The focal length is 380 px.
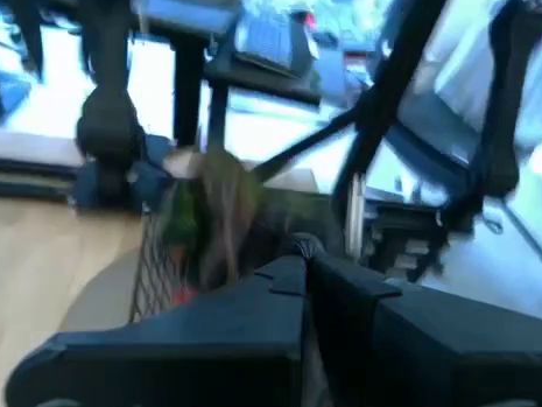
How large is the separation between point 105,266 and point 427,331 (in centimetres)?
54.8

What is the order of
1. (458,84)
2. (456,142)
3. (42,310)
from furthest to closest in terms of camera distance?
(458,84) > (456,142) > (42,310)

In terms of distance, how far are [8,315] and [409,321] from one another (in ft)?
1.733

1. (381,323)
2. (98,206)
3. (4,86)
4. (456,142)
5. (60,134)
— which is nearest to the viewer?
(381,323)

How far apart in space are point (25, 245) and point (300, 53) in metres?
0.824

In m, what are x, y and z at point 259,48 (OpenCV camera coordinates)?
(-0.029, -0.395, 0.966)

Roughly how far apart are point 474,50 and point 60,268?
1618mm

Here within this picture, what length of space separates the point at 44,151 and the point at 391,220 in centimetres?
63.4

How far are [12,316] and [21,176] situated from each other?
0.875 feet

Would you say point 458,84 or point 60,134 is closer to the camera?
point 60,134

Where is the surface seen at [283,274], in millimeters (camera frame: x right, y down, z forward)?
(3, 15, 80)

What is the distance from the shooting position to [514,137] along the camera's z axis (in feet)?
1.997

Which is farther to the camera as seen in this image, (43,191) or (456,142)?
(456,142)

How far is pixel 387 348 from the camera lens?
0.059m

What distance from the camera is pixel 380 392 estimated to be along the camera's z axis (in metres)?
0.062

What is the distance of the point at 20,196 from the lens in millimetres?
593

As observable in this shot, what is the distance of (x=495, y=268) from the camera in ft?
6.067

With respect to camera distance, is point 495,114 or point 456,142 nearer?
point 495,114

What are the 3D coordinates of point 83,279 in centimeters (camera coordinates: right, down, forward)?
(-25.2, 10.2, 50.6)

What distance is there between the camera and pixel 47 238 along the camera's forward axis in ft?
1.785

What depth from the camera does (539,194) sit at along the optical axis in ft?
8.406

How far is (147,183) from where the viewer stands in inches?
23.83

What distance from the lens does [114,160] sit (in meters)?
0.526
